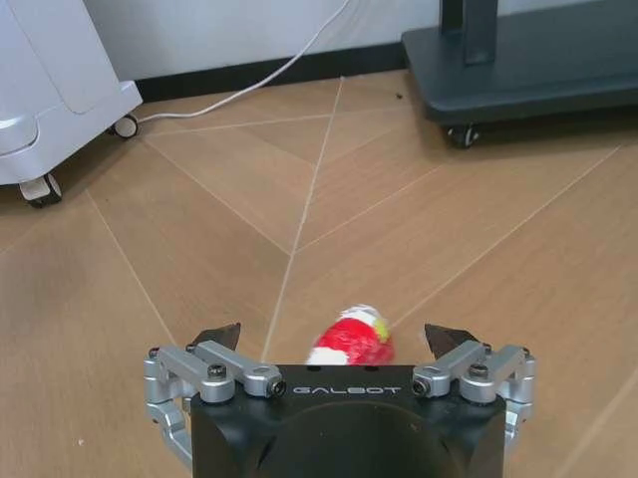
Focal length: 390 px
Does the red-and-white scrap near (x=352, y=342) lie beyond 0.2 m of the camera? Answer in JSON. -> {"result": true}
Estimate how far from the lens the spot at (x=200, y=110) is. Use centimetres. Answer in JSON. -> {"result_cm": 88.2}
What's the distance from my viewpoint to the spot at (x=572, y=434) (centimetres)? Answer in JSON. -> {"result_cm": 23.5}
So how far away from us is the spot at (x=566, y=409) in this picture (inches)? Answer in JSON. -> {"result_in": 9.7}
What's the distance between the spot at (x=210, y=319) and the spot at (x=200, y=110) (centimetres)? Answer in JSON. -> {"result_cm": 65.9}
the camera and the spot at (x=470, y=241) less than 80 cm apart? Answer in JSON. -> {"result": true}
